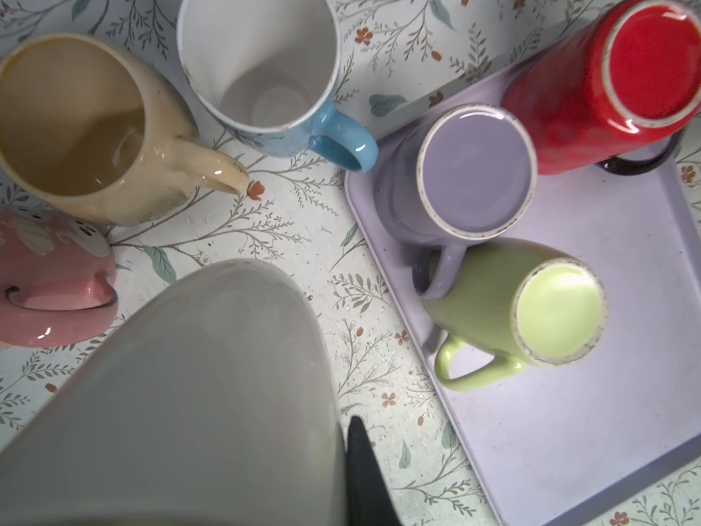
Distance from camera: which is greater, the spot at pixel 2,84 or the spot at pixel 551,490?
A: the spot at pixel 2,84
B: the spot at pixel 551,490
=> B
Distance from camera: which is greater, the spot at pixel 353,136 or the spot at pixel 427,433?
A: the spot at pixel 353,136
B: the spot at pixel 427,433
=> B
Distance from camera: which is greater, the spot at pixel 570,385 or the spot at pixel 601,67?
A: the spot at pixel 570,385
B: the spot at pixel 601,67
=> A
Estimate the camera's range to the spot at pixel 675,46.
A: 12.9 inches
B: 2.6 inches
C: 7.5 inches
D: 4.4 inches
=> C
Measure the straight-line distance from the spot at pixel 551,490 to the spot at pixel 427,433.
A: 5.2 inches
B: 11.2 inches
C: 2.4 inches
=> A
